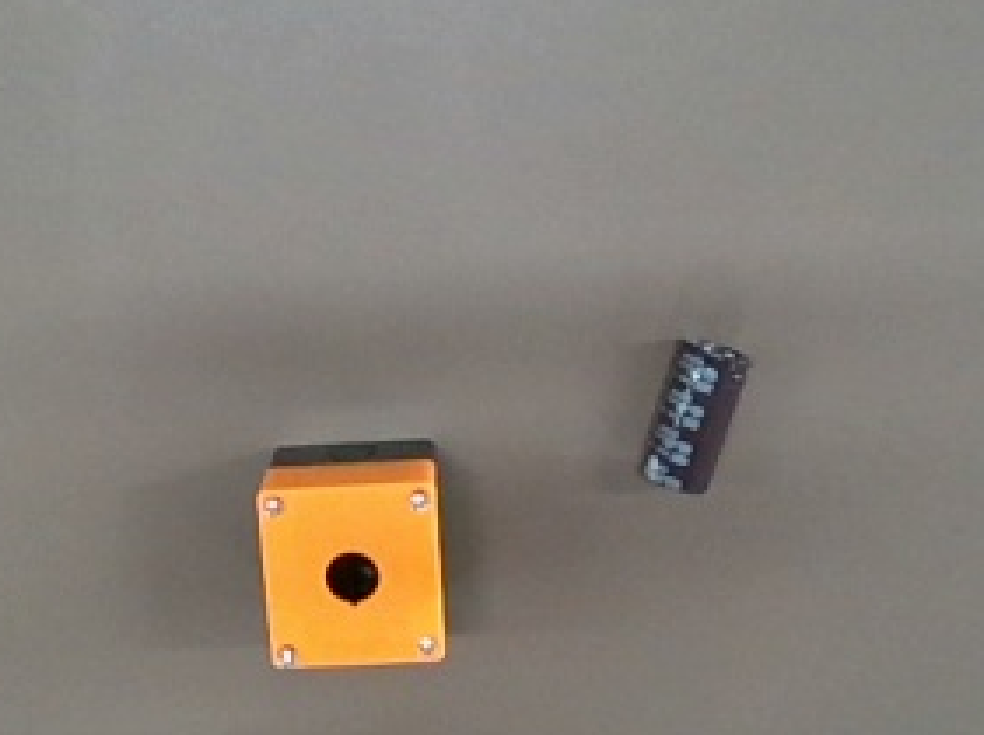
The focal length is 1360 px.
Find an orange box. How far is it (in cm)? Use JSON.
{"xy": [344, 512], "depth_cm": 54.6}
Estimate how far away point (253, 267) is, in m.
0.58
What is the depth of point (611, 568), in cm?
61.6
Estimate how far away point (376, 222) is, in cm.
57.8
